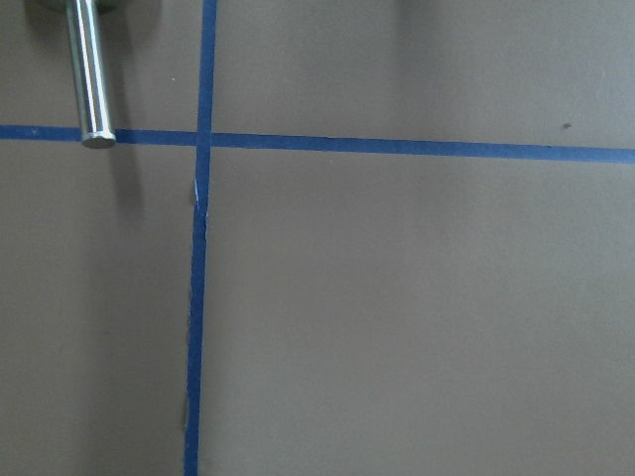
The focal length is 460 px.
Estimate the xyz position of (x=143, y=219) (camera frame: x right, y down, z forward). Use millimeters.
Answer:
(-124, -12, 325)

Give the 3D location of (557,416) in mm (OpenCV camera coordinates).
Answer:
(172, 130, 330)

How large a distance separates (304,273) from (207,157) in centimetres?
10.8

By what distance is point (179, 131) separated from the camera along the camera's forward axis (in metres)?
0.327

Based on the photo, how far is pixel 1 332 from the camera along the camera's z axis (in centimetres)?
32.1

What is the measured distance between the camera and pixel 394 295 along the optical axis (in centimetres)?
32.9

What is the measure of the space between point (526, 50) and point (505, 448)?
290 millimetres

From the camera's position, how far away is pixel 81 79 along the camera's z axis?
27.0cm

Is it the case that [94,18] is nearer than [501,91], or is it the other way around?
[94,18]

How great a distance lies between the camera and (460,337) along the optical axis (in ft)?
1.082

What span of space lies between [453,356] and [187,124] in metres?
0.253

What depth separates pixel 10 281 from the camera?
1.055ft

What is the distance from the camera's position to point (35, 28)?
12.82 inches

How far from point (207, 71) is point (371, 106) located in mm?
120

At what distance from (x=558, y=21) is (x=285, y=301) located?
28.7 centimetres

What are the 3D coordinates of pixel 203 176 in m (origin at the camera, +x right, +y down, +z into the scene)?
(-0.082, -0.043, 0.327)

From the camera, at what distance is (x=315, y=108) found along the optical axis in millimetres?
330

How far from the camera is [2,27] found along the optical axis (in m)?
0.325

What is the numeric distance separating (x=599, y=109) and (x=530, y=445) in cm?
25.0

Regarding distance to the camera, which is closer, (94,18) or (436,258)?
(94,18)
